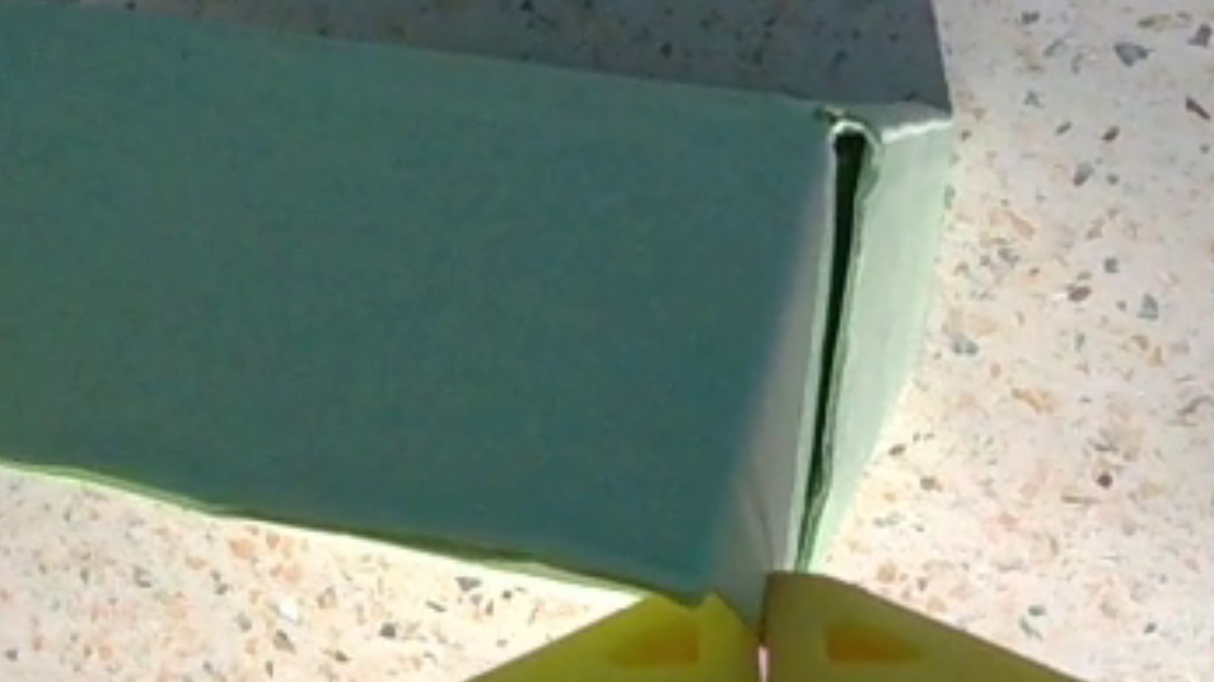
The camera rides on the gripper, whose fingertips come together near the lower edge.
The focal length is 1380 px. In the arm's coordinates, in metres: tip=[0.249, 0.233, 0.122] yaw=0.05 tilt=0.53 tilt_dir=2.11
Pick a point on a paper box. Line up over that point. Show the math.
Paper box: at (474, 306)
Spot straight below the gripper: (967, 378)
Gap right in the picture ≈ -0.018 m
Gap up in the picture ≈ 0.024 m
Picture right, in the arm's axes = (cos(yaw), sin(yaw)) = (cos(0.05), sin(0.05)) = (0.999, 0.050)
Picture up, in the arm's axes = (-sin(yaw), cos(yaw)) = (-0.050, 0.999)
Move = gap right × picture right + gap up × picture up = -0.018 × (0.999, 0.050) + 0.024 × (-0.050, 0.999) = (-0.019, 0.023) m
Target = tip + move = (0.249, 0.233) + (-0.019, 0.023) = (0.230, 0.256) m
Distance to move = √((-0.019)² + 0.023²) = 0.030 m
Already lined up (within 0.02 m)? 0.030 ≥ 0.02, so no
